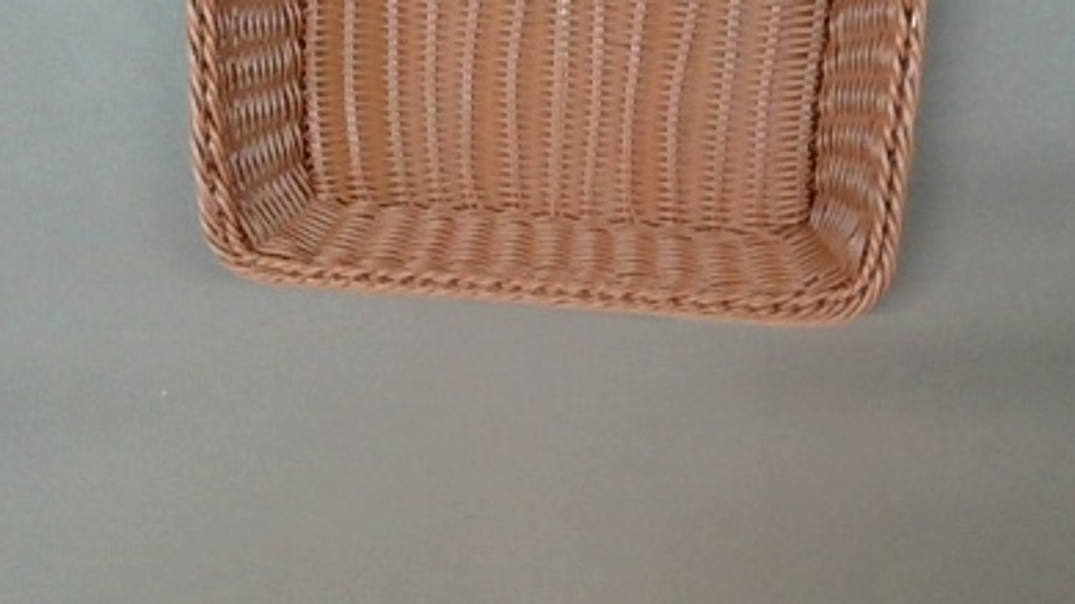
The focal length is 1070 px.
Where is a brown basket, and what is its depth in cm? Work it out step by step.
Location: (555, 34)
Edges: (189, 10), (918, 61)
Span in pixels = √((918 − 189)² + (61 − 10)²) = 731 px
Physical span ≈ 34.5 cm
Distance from the camera = focal length × physical span / span in pixels = 1070 × 34.5 / 731 = 50.5 cm
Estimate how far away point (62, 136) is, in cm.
58.3
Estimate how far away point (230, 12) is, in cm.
52.0
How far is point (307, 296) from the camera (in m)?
0.600
